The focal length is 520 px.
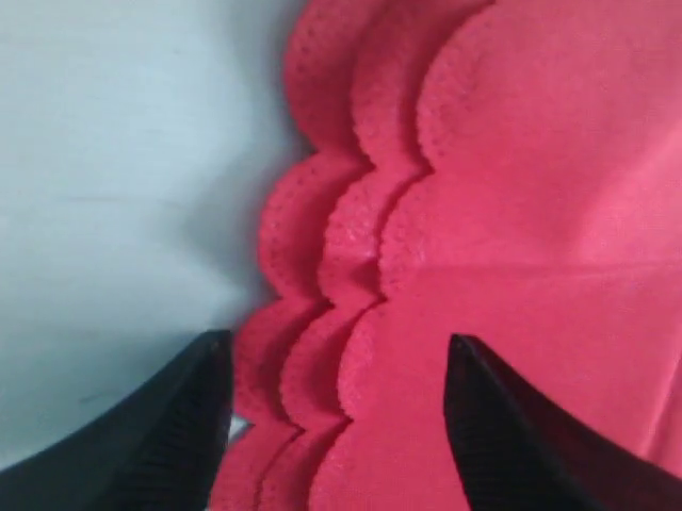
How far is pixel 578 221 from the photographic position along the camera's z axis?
152 mm

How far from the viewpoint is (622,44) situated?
128 millimetres

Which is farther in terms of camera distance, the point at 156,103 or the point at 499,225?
the point at 499,225

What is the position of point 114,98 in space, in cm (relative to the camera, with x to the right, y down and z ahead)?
(-4.1, -2.4, 9.7)

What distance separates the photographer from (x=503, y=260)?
147mm

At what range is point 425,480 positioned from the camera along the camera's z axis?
16.8 centimetres

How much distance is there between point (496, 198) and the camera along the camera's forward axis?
0.133m

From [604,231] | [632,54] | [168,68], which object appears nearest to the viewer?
[168,68]

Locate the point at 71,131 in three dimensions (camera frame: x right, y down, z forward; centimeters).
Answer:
(-4.8, -1.8, 9.5)

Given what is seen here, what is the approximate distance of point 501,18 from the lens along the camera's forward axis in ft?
0.360

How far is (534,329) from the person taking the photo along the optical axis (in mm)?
169

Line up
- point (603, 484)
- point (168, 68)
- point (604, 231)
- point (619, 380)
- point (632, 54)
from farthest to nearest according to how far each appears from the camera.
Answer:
point (619, 380) > point (604, 231) > point (632, 54) > point (168, 68) > point (603, 484)

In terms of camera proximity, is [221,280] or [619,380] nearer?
[221,280]

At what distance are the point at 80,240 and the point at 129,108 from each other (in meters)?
0.027

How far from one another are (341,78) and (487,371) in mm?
64

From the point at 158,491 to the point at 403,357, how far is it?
8.4 cm

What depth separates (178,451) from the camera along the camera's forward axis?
84 millimetres

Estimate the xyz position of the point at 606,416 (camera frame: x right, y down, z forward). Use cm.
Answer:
(10.4, 7.2, 20.5)

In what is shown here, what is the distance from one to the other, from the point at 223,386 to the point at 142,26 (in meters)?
0.071

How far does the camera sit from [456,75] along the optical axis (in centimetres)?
11.0

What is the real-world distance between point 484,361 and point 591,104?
0.238 feet

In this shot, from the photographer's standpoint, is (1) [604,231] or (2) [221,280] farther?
(1) [604,231]
